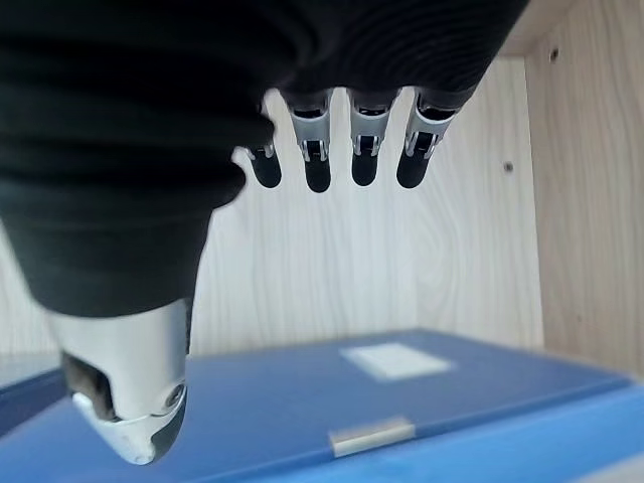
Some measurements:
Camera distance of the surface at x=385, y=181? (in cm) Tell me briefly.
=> The surface at x=385, y=181 sits about 36.7 centimetres away.
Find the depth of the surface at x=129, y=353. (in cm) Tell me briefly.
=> I'd say 6.4 centimetres.
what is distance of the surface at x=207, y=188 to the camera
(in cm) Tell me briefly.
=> Somewhere near 5.7 centimetres.
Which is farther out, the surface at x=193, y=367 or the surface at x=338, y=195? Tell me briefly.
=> The surface at x=338, y=195.
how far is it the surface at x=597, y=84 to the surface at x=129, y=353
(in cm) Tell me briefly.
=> roughly 44.8 centimetres
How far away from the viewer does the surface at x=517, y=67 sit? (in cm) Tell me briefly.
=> Approximately 40.6 centimetres.
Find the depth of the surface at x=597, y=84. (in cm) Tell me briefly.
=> I'd estimate 31.1 centimetres.
